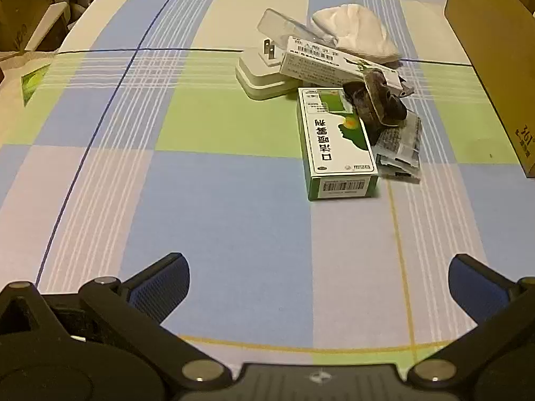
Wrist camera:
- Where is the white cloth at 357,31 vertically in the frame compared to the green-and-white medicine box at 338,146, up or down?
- Up
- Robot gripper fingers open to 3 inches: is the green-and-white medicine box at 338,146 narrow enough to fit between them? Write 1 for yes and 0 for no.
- 1
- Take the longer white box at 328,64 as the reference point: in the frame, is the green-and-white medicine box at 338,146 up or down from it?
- Down
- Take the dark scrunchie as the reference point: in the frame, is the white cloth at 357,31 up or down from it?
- Up
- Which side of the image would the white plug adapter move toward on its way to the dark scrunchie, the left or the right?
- Right
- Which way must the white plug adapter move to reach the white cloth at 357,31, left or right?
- Right
